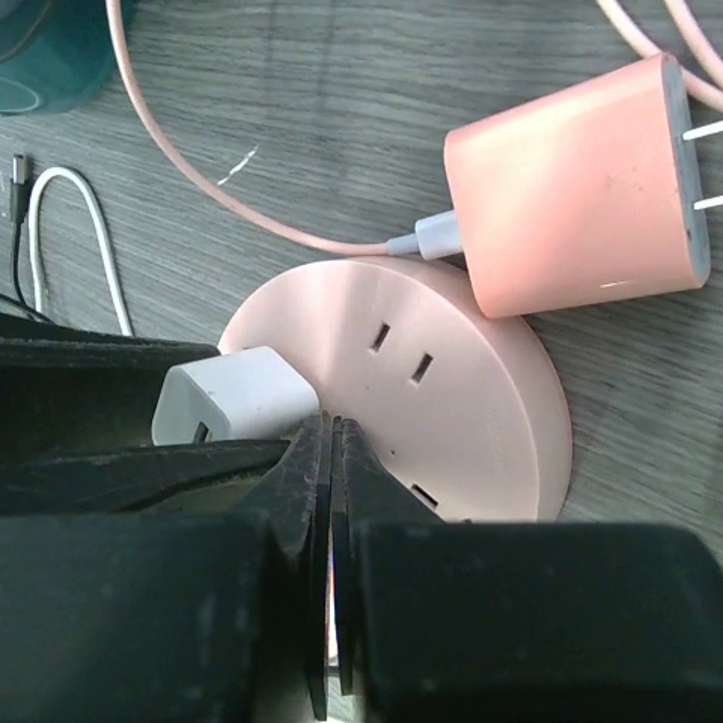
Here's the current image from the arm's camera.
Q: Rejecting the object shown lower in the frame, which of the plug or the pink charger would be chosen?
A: the pink charger
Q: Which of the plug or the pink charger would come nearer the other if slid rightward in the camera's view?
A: the plug
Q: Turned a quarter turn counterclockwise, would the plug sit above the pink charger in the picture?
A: no
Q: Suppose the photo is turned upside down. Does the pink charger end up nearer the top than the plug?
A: no
